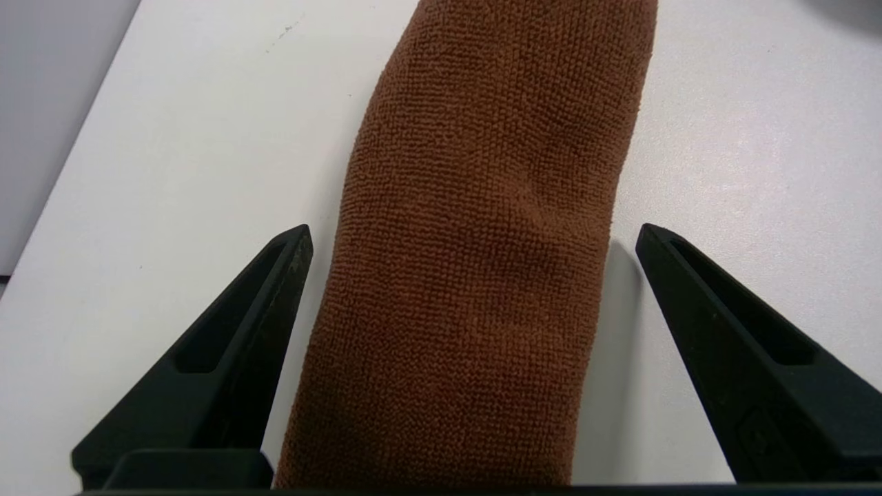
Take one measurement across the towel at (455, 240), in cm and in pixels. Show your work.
Real span ≈ 6.3 cm
Opposite edges: (340, 219), (603, 269)
Span in pixels = sqrt((603 - 340)^2 + (269 - 219)^2) = 268 px
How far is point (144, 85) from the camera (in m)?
0.168
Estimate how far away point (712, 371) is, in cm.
9.3
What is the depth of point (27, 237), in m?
0.162
